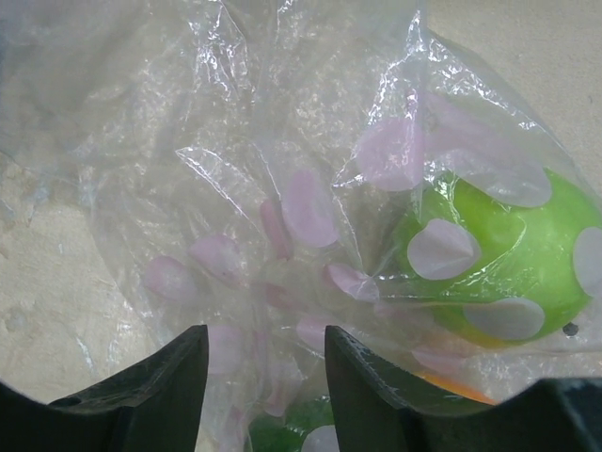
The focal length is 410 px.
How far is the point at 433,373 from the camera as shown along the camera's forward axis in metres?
0.20

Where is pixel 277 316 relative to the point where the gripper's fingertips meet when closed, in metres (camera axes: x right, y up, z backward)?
(0.001, -0.008, -0.062)

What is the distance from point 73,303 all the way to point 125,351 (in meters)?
0.04

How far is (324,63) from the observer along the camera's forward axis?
218 mm

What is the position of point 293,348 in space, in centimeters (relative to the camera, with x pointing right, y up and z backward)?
(-0.4, -6.2, -20.6)

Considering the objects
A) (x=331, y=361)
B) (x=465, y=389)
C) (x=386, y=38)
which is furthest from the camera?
(x=386, y=38)

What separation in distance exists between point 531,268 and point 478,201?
1.11 inches

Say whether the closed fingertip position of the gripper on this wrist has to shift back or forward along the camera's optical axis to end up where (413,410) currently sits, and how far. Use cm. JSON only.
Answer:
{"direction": "back", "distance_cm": 7.7}

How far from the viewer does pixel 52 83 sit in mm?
206

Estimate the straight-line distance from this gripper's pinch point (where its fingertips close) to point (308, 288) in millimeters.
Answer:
24

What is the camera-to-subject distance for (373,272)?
0.489 ft

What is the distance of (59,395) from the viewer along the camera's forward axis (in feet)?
0.66

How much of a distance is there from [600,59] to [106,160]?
10.62 inches

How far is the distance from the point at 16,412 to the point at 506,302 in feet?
0.47

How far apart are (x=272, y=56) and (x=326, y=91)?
0.04 m

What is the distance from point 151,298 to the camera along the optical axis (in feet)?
0.68

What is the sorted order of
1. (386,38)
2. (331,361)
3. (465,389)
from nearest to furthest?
(331,361)
(465,389)
(386,38)

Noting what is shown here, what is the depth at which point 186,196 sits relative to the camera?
0.690ft

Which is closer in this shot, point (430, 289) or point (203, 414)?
point (430, 289)

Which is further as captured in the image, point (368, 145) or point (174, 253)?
point (174, 253)

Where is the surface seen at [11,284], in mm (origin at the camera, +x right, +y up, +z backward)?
(-152, -31, -201)

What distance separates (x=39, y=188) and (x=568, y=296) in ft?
0.79

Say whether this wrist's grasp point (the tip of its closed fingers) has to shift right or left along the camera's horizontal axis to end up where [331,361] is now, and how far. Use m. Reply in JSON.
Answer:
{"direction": "right", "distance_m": 0.023}

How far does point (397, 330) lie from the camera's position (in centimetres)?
19.7

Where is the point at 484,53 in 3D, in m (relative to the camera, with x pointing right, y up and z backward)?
(0.098, 0.093, -0.226)

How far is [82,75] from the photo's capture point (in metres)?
0.21
